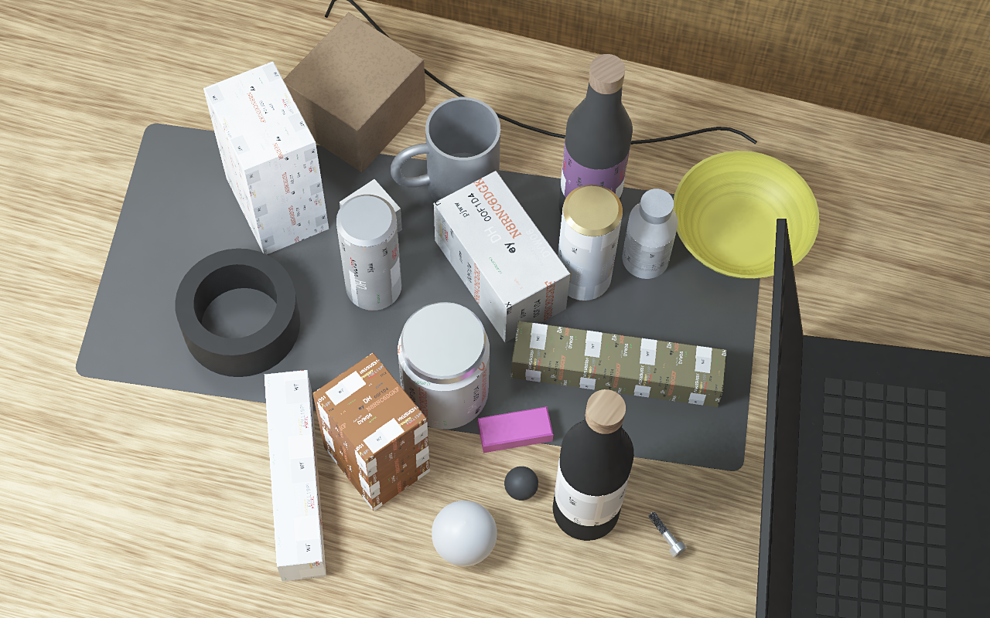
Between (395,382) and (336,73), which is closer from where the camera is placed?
(395,382)

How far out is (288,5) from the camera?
168.6cm

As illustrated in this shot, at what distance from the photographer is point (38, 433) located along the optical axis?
146.8 centimetres

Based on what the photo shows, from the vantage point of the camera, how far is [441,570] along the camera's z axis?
1.42 meters

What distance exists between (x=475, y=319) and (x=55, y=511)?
0.41 m

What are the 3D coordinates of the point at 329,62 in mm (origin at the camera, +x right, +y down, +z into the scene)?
(-160, -239, 1561)

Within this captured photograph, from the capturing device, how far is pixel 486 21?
6.599 feet

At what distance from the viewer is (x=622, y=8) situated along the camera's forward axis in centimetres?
191.7

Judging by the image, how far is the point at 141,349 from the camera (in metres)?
1.51

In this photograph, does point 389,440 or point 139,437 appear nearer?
point 389,440

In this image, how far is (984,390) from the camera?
148.9 centimetres

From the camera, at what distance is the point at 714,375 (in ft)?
4.80

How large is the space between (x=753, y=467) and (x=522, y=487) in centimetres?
21.5

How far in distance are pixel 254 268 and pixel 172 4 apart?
357 millimetres

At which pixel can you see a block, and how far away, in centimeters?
(515,429), 145.7 centimeters

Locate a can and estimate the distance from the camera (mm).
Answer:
(370,251), 1420 mm

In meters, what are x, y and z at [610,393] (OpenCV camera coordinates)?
(0.089, 0.065, 1.243)

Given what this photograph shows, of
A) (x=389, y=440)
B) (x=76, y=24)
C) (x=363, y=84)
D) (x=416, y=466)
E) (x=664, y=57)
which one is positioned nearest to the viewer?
(x=389, y=440)

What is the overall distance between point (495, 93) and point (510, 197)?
182mm
